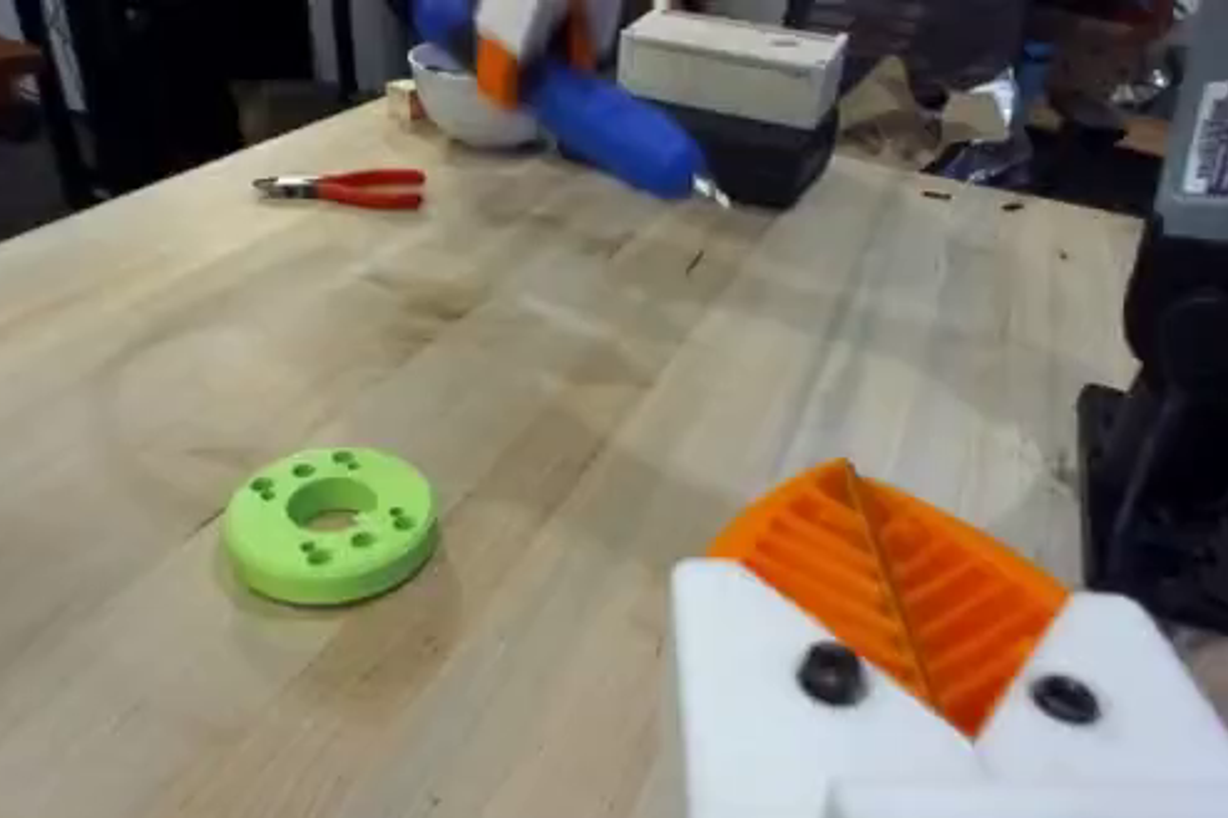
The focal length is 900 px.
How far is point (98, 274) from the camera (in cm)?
58.5
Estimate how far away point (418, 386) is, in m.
0.514
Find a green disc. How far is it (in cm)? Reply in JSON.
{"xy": [329, 525], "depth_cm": 40.7}
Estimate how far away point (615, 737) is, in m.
0.336
